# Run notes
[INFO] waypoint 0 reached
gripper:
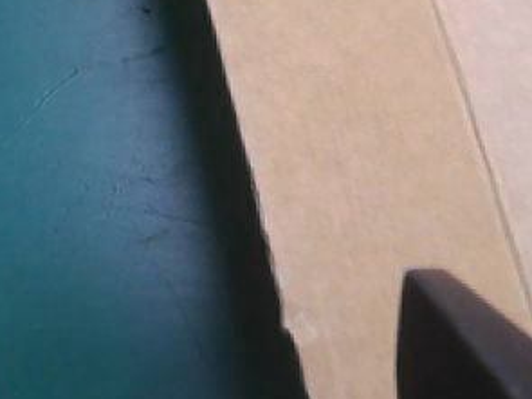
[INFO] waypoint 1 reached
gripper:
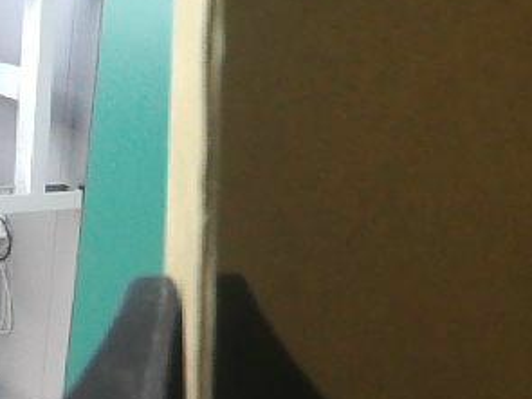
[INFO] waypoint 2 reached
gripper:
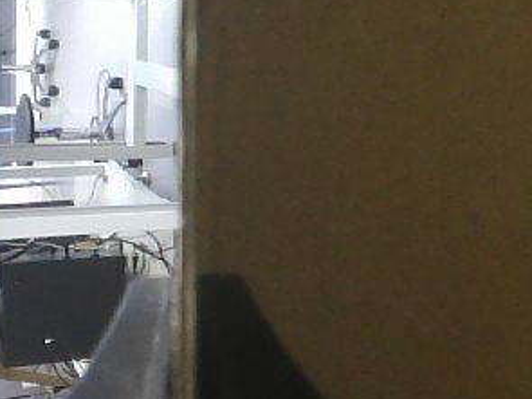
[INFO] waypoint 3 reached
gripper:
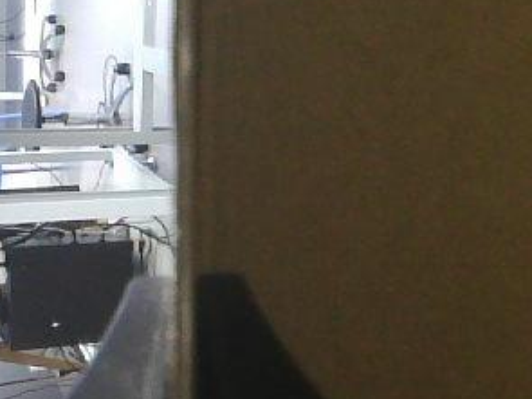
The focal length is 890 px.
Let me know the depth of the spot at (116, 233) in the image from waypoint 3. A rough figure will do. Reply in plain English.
In camera coordinates, the spot at (116, 233) in the image from waypoint 3 has a depth of 2.95 metres.

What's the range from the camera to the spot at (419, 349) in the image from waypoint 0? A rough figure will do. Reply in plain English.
Along the camera's viewing axis, the spot at (419, 349) in the image from waypoint 0 is 0.11 metres out.

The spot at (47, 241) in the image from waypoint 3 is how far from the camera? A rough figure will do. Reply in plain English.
The estimated depth of the spot at (47, 241) in the image from waypoint 3 from the camera is 2.86 metres.

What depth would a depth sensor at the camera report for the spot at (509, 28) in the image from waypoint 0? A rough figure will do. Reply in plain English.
The spot at (509, 28) in the image from waypoint 0 lies at roughly 0.27 metres from the camera.

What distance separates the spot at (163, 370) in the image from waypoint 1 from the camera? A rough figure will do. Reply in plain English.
The estimated depth of the spot at (163, 370) in the image from waypoint 1 from the camera is 0.09 metres.

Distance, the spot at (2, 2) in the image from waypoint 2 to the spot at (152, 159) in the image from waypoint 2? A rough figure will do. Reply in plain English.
A string stretched from the spot at (2, 2) in the image from waypoint 2 to the spot at (152, 159) in the image from waypoint 2 would measure 2.46 metres.

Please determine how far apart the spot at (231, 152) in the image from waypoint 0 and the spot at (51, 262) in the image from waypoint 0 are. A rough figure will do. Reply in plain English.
Between the spot at (231, 152) in the image from waypoint 0 and the spot at (51, 262) in the image from waypoint 0, the distance is 0.06 metres.

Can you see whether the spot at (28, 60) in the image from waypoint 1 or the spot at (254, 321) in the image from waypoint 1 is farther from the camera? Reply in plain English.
Between the spot at (28, 60) in the image from waypoint 1 and the spot at (254, 321) in the image from waypoint 1, the greater distance from the camera belongs to the spot at (28, 60) in the image from waypoint 1.

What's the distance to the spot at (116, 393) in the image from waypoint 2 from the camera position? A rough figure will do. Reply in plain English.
Seen from the camera, the spot at (116, 393) in the image from waypoint 2 lies at a depth of 0.09 metres.

